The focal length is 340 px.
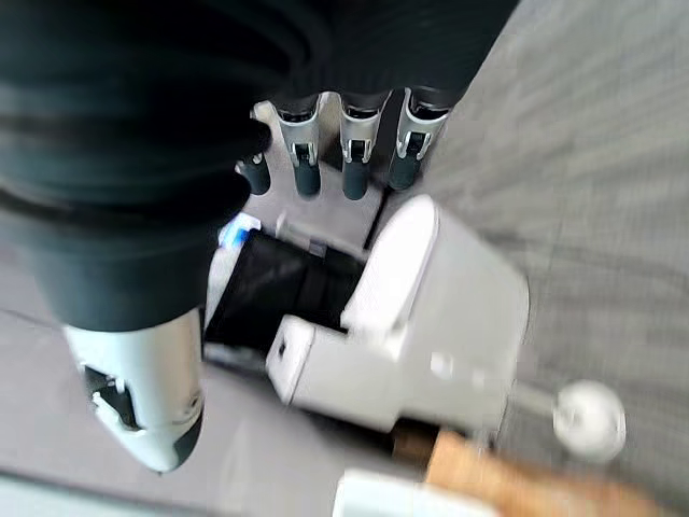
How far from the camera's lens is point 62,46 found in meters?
0.04

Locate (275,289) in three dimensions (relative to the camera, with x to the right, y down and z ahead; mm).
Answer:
(-172, 51, 1102)

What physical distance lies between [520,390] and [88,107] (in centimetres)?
105.4

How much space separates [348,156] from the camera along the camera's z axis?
16.4cm

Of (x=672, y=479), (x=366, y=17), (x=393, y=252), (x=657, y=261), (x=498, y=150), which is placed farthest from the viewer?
(x=498, y=150)

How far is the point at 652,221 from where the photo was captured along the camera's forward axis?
2.533 ft

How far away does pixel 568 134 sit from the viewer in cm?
111.8

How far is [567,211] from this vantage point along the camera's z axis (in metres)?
0.99

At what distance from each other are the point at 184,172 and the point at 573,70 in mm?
1650

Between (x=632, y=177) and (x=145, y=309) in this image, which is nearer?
(x=145, y=309)

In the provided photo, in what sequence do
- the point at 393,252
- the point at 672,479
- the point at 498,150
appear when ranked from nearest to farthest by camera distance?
1. the point at 672,479
2. the point at 393,252
3. the point at 498,150

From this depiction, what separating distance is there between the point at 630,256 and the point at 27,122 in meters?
1.05

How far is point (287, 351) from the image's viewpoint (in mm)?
830

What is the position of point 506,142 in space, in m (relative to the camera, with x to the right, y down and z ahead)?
(0.744, -0.544, 1.424)

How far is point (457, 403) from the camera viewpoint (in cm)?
84.5

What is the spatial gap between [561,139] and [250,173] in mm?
1345

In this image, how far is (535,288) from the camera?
983mm

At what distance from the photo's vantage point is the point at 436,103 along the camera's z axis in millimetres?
103

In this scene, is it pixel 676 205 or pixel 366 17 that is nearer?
pixel 366 17

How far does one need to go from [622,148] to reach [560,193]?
0.594 ft

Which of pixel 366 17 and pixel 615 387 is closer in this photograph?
pixel 366 17

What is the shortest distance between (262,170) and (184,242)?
0.10 m

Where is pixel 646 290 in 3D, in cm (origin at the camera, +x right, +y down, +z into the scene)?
(68.5, 3.7, 72.8)
